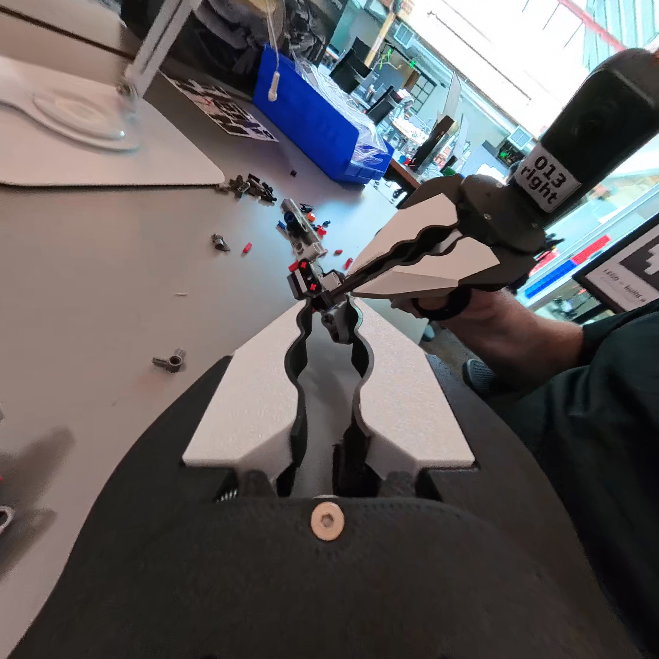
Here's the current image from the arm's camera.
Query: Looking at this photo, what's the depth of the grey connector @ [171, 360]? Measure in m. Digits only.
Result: 0.167
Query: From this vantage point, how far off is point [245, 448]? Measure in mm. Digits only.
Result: 65
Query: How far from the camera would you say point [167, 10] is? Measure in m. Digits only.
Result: 0.249
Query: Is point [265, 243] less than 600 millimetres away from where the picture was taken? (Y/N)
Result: Y.
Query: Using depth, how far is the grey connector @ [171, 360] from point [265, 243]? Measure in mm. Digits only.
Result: 184
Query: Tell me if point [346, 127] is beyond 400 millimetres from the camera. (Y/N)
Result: Y.
